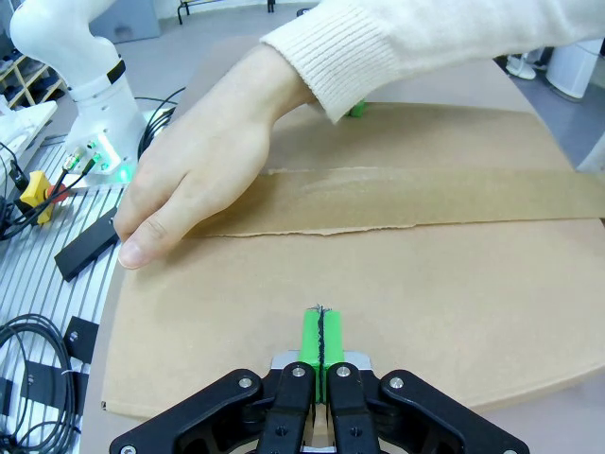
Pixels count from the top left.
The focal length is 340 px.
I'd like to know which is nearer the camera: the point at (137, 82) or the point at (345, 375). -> point at (345, 375)
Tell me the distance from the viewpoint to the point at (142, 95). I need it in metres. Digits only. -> 2.09
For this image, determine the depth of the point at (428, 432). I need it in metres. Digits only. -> 0.08
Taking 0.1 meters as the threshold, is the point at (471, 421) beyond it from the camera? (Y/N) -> N.
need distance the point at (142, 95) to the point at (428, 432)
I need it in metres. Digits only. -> 2.55
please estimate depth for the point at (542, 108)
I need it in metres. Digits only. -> 2.03
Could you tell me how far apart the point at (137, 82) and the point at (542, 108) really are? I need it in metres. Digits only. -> 3.09
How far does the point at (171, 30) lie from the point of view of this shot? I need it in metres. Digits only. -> 2.88
